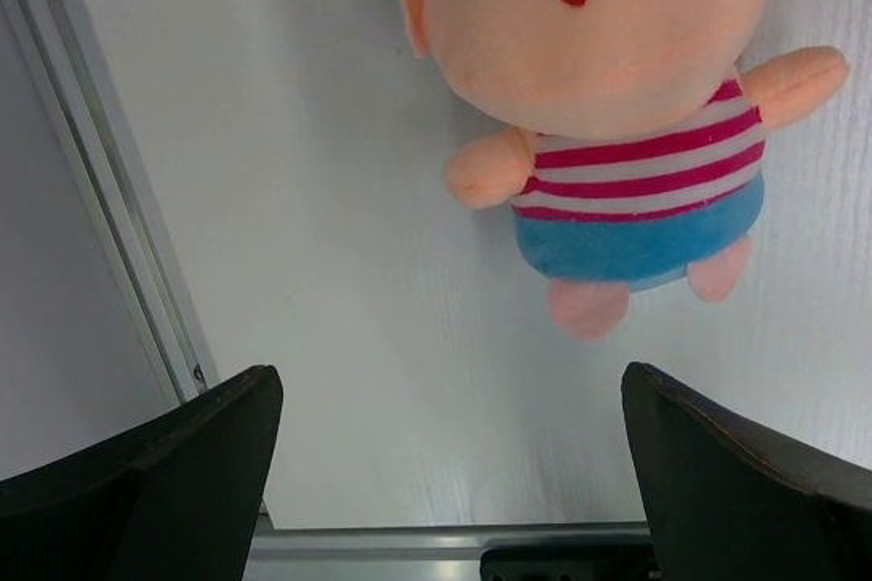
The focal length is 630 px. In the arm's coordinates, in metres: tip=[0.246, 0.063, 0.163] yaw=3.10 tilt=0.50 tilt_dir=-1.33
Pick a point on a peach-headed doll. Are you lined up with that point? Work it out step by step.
Peach-headed doll: pixel (591, 31)
Spot straight below the gripper: (502, 219)
Offset right in the image ≈ 0.030 m
Offset up in the image ≈ 0.077 m
Image right, in the arm's axes = (cos(yaw), sin(yaw)) = (cos(3.10), sin(3.10)) = (-0.999, 0.042)
Image up, in the arm's axes = (-sin(yaw), cos(yaw)) = (-0.042, -0.999)
Move = offset right * image right + offset up * image up = 0.030 * (-0.999, 0.042) + 0.077 * (-0.042, -0.999) = (-0.033, -0.076) m
Target = tip + move = (0.246, 0.063) + (-0.033, -0.076) = (0.213, -0.013) m
Length of the move = sqrt((-0.033)^2 + (-0.076)^2) = 0.083 m
Lined up (within 0.02 m)? 0.083 >= 0.02, so no
